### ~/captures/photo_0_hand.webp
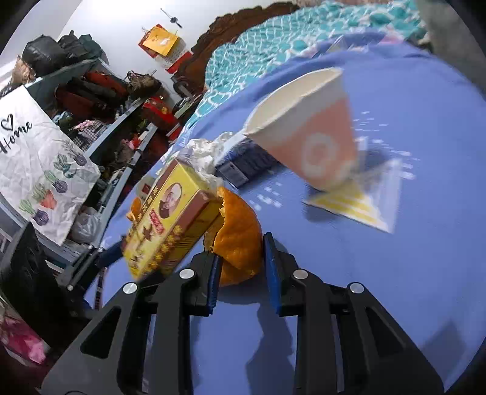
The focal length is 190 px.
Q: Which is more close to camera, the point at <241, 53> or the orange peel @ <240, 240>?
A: The orange peel @ <240, 240>
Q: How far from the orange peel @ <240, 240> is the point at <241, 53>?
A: Approximately 185.5 cm
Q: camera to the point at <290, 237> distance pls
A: Approximately 14.6 cm
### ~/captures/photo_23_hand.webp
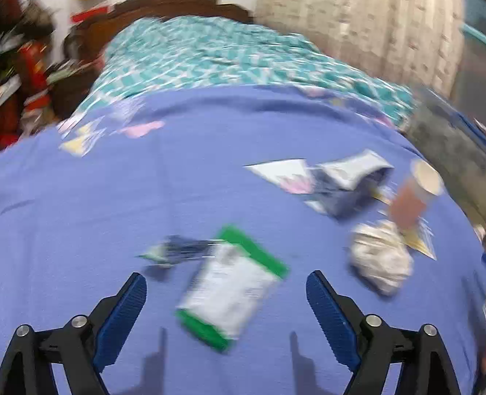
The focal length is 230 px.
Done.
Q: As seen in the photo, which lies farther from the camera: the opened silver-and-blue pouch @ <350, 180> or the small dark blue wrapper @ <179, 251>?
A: The opened silver-and-blue pouch
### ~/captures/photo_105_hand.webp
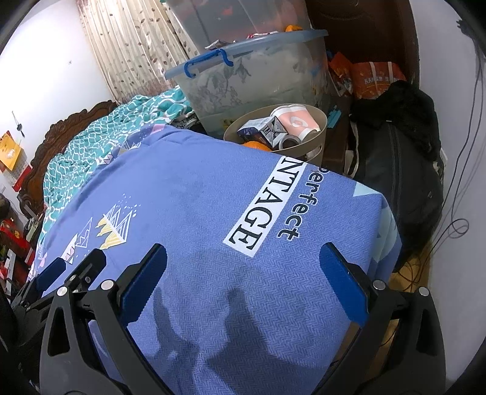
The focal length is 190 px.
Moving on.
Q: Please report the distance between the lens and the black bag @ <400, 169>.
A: Approximately 41.2 cm
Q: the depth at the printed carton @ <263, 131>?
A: Approximately 31.8 cm
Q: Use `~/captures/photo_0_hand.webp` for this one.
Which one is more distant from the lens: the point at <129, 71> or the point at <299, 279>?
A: The point at <129, 71>
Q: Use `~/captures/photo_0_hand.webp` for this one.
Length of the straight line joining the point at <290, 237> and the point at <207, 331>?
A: Approximately 11.3 cm
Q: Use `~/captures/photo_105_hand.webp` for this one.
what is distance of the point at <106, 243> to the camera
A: Approximately 23.9 cm
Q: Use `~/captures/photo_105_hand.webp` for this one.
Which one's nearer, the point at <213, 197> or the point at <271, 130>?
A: The point at <213, 197>
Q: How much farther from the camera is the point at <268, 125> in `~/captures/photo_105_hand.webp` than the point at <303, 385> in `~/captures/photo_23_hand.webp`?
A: 20.3 cm
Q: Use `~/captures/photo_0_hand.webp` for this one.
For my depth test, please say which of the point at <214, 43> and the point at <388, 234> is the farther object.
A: The point at <214, 43>
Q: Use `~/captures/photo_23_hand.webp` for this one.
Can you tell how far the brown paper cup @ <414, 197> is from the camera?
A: Approximately 19.5 cm
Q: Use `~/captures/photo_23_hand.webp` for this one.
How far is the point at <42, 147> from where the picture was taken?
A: Approximately 29.4 cm
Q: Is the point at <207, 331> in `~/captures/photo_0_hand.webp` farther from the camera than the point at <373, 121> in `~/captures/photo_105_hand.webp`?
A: No
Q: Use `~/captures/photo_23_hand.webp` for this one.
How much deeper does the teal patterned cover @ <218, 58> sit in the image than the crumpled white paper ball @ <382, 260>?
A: Approximately 75.1 cm
